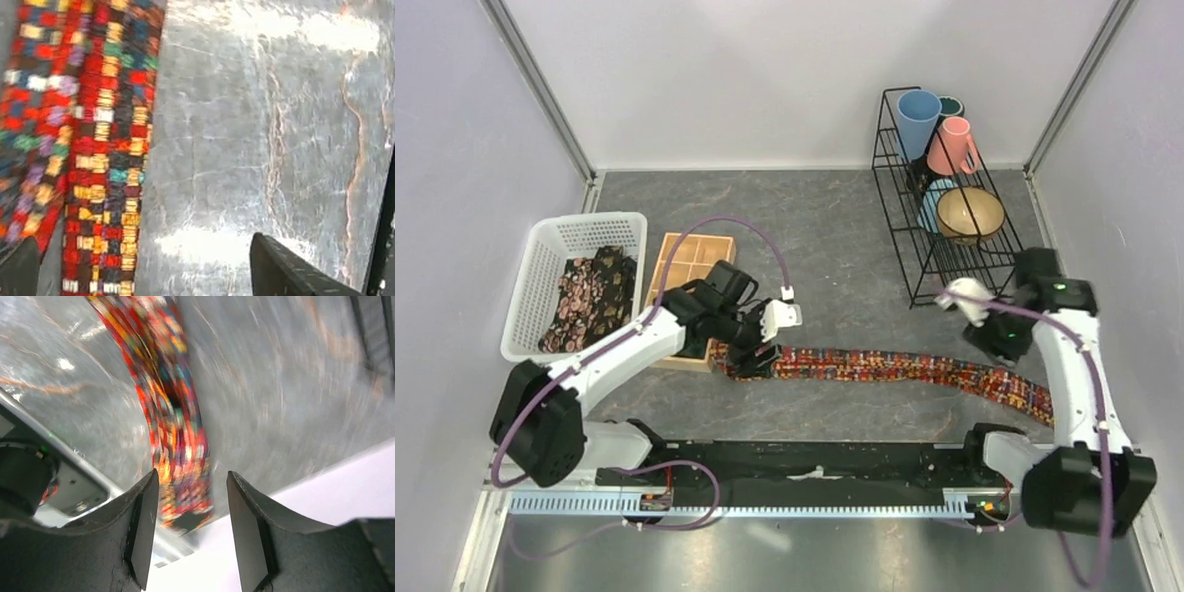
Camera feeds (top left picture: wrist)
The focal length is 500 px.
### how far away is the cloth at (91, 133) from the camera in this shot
22.3 cm.

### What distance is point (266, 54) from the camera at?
24.7 cm.

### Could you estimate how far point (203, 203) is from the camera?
24.6 cm.

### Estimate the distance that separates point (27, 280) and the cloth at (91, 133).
10.4 cm.

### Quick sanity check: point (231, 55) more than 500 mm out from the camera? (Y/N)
N.

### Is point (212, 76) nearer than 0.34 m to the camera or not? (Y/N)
Y.

